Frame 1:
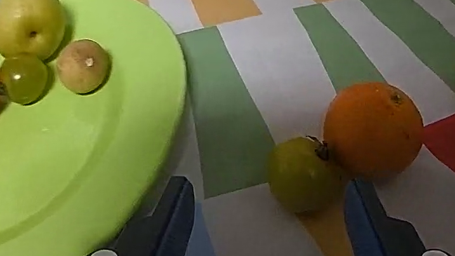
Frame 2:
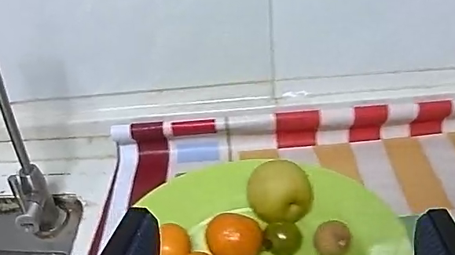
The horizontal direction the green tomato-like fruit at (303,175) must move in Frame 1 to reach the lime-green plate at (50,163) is left.
